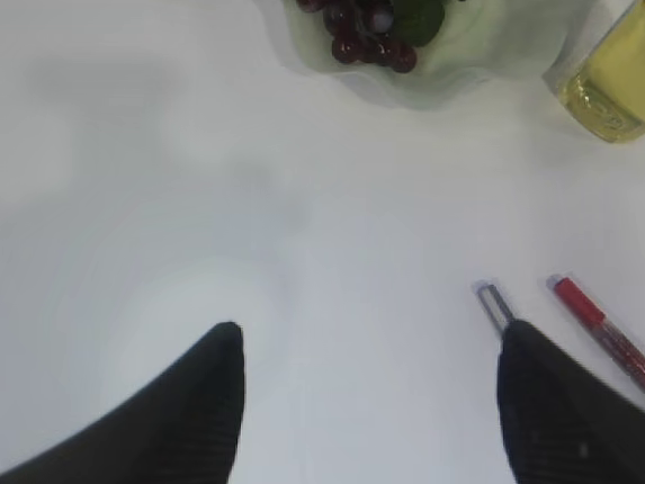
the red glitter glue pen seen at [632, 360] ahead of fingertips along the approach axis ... 7.5 inches
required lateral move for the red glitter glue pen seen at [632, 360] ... right
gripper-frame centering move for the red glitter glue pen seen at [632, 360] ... 6.5 inches to the right; 5.4 inches down
